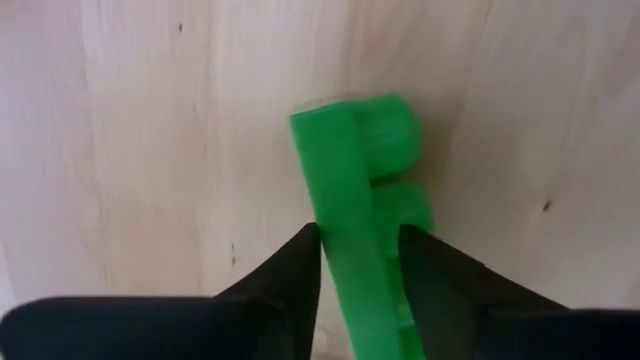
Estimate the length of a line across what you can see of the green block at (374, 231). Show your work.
Real size ≈ 3.6 cm
Edge pixels: (323, 246), (432, 216)
Apparent size = √((432 - 323)² + (246 - 216)²) = 113 px
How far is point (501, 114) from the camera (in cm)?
10.8
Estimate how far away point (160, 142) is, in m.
0.12
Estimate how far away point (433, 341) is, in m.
0.08
